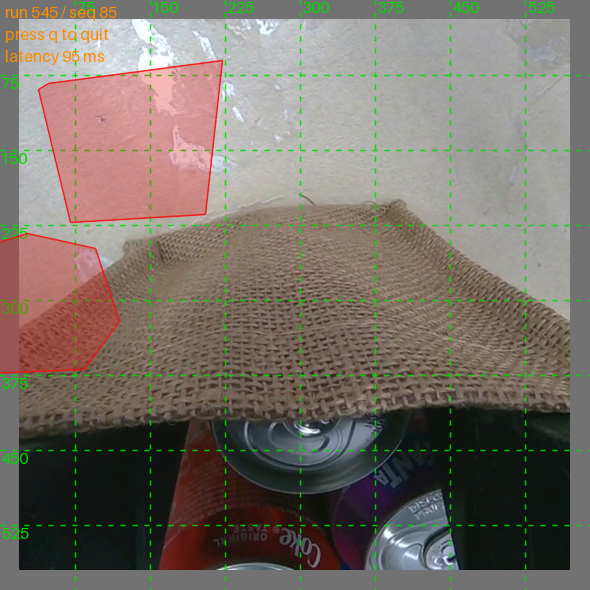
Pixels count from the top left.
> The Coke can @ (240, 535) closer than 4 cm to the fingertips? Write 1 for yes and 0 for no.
0
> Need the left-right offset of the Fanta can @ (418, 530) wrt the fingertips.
right 3.3 cm
